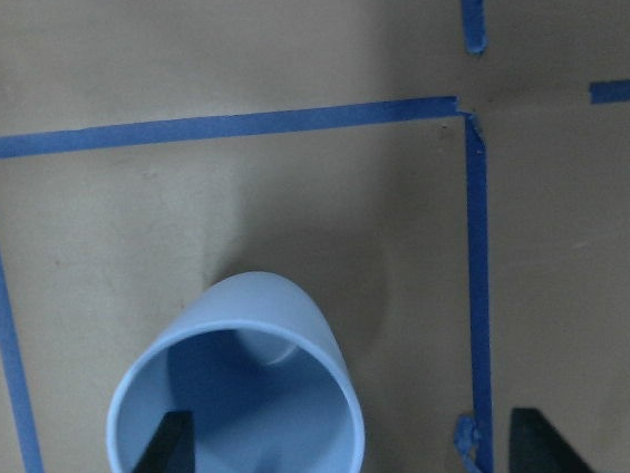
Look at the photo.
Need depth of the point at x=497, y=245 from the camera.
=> 25.7 centimetres
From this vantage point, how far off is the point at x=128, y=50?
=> 23.3 centimetres
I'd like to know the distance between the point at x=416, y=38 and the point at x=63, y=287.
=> 20.8 centimetres
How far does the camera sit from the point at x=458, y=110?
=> 24.3 centimetres
